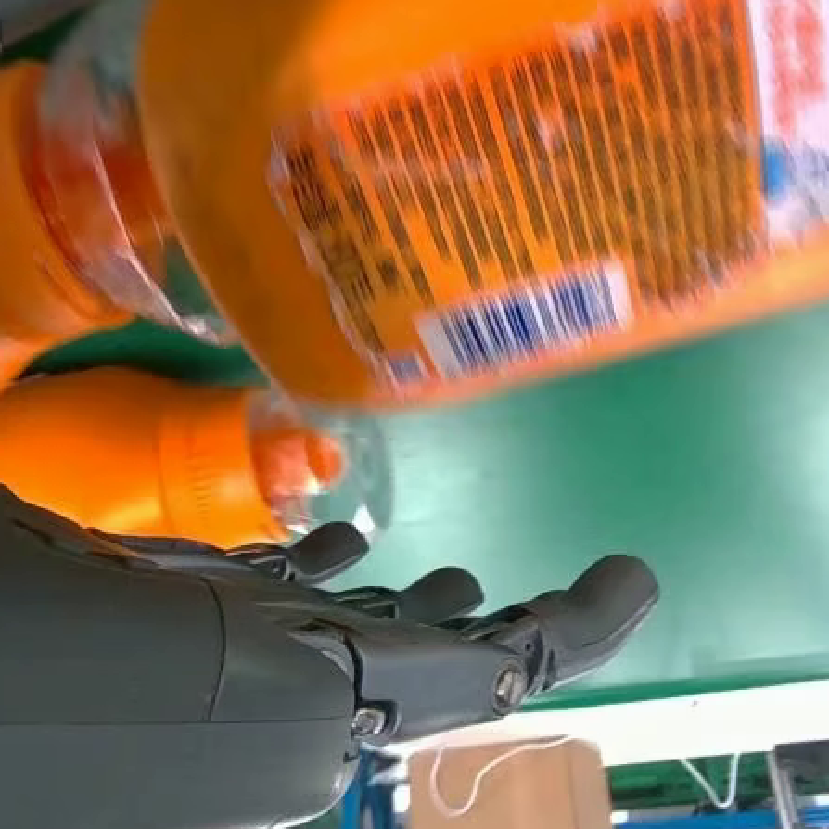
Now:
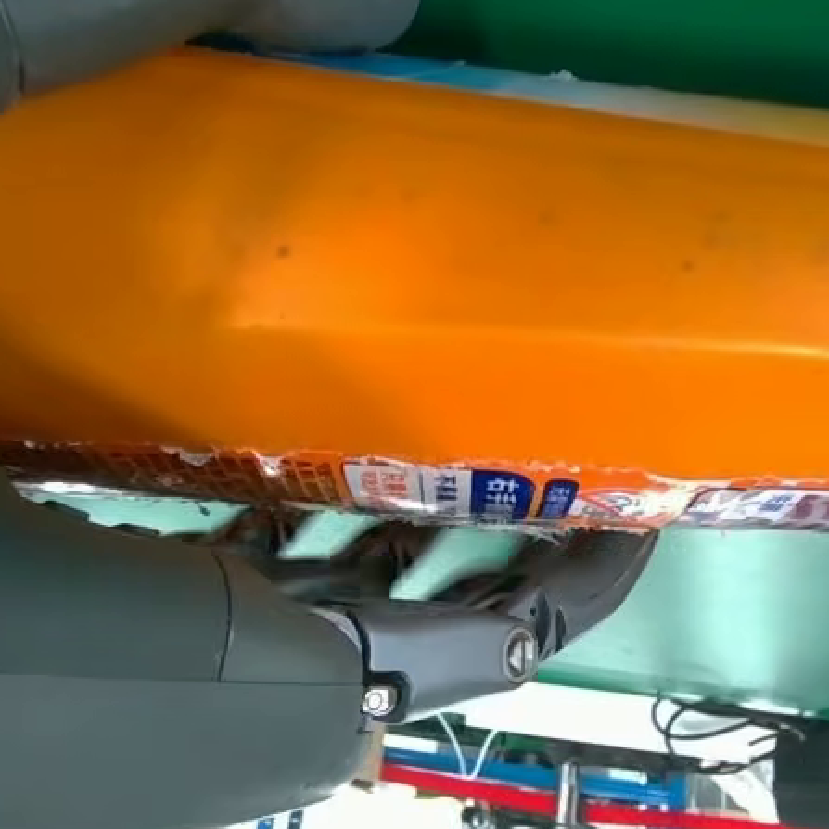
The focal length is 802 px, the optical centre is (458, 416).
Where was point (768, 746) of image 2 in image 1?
out of view
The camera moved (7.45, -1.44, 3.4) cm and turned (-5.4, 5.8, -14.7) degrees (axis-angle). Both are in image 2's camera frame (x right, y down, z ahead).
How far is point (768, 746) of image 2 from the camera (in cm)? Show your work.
Match in image 1: out of view, so can't triangulate
Estimated depth ~ 79.6 cm
